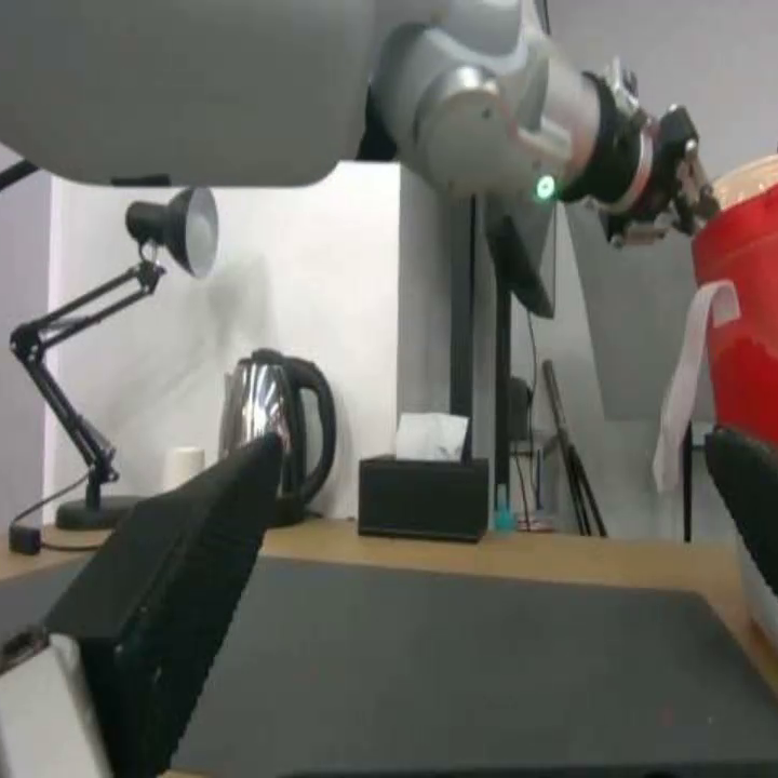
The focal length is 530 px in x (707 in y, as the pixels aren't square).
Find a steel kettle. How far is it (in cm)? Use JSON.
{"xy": [266, 385], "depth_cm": 89.0}
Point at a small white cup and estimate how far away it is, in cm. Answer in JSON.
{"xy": [179, 463], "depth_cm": 86.9}
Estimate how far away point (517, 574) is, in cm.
66.1
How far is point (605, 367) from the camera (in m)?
1.960
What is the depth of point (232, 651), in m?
0.426
